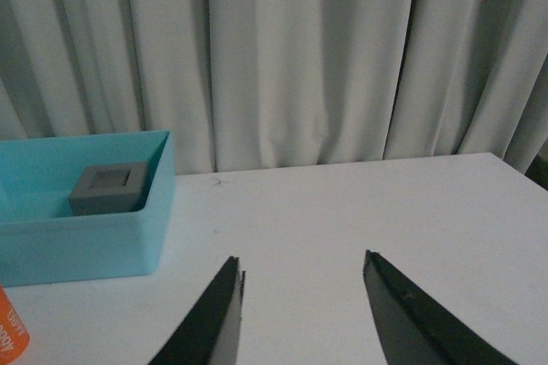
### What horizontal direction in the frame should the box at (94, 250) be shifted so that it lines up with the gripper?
right

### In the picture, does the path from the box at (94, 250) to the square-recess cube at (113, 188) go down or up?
up

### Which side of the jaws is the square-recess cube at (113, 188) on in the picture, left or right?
left

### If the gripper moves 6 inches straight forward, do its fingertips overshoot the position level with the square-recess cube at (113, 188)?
no

